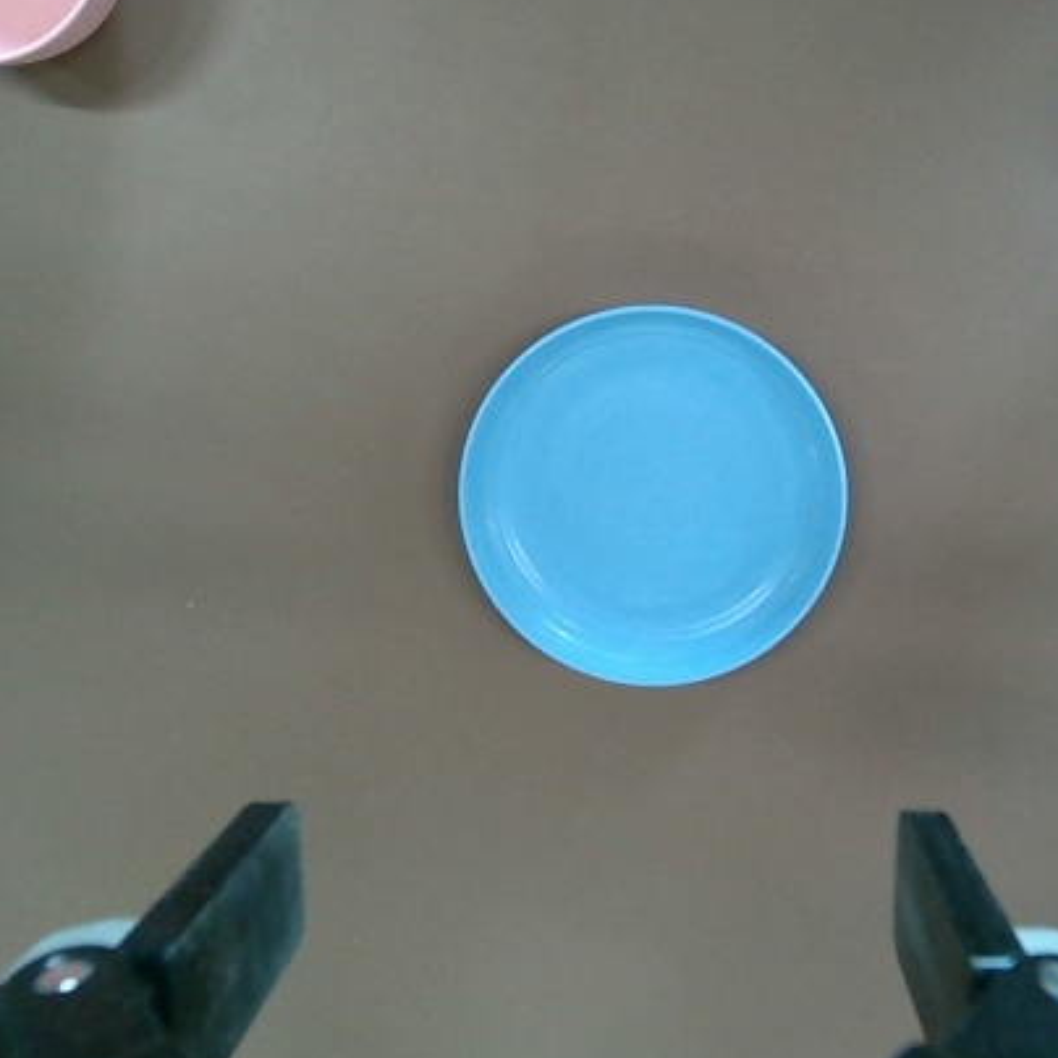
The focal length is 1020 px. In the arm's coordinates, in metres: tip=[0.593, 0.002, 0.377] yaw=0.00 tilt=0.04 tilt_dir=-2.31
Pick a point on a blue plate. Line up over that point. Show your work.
Blue plate: pixel (653, 480)
Spot straight below the gripper: (666, 474)
Error right in the picture: about -0.007 m
Error up in the picture: about -0.003 m
Picture right, in the arm's axes = (cos(yaw), sin(yaw)) = (cos(0.00), sin(0.00)) = (1.000, 0.000)
Picture up, in the arm's axes = (-sin(yaw), cos(yaw)) = (0.000, 1.000)
Move = error right * picture right + error up * picture up = -0.007 * (1.000, 0.000) + (-0.003) * (0.000, 1.000) = (-0.007, -0.003) m
New position = tip + move = (0.593, 0.002) + (-0.007, -0.003) = (0.586, -0.001) m
Distance to move = sqrt((-0.007)^2 + (-0.003)^2) = 0.008 m
Lined up before the move (within 0.02 m)? 0.008 < 0.02, so yes
